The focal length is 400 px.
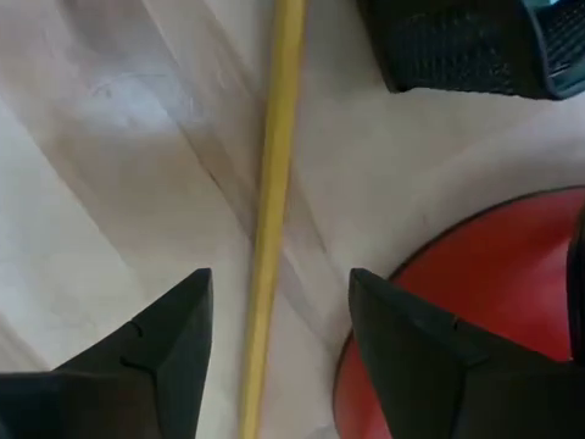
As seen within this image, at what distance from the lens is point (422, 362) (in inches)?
2.94

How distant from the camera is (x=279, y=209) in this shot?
12.0 centimetres

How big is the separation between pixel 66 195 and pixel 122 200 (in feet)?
0.053

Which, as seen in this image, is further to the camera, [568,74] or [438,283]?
[438,283]

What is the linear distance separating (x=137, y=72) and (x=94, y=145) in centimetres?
2.4

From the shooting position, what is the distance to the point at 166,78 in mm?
103

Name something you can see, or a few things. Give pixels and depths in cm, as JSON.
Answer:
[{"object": "yellow pencil", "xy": [271, 194], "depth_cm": 11.7}]

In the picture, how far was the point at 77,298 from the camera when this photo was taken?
12.1 centimetres

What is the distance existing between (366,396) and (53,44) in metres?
0.137

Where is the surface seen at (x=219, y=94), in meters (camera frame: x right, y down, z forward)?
(-0.020, -0.034, 0.107)

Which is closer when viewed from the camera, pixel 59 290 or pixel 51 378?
pixel 51 378

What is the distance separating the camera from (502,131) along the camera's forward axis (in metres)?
0.124

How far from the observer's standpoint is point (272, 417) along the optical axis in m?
0.152

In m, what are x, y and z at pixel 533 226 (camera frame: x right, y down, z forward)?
(0.071, 0.002, 0.125)

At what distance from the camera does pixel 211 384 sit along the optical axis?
14.1cm

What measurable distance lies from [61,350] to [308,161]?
0.104 metres

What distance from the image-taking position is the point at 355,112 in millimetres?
115

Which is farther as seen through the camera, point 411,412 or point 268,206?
point 268,206
